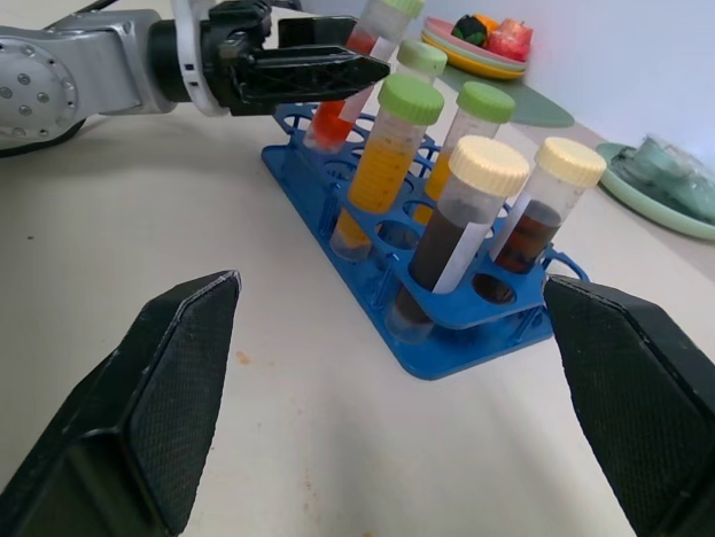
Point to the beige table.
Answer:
(162, 220)

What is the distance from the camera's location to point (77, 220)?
0.264 metres

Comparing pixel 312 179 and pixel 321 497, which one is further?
pixel 312 179

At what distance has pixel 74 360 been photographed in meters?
0.199

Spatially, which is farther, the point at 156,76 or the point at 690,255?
the point at 690,255

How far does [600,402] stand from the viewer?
3.19 inches

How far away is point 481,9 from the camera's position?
2.757 feet

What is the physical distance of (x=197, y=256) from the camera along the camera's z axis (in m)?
0.270

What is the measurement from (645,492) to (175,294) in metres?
0.082

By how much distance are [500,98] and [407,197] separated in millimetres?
83

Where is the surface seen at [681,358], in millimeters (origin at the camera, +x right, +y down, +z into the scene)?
(47, 13, 67)

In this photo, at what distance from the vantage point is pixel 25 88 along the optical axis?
0.242m

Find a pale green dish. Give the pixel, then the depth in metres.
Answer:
[660,186], 0.513 metres

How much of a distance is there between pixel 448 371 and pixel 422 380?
0.051 feet

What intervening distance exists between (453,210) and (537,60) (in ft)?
2.281

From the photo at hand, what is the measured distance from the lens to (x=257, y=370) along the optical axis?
0.726 ft

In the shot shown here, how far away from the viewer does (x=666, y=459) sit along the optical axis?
6.6 cm

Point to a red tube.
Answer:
[346,100]

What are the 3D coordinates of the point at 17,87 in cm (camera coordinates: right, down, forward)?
(-18.5, -9.8, 24.0)

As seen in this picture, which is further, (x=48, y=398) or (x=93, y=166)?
(x=93, y=166)
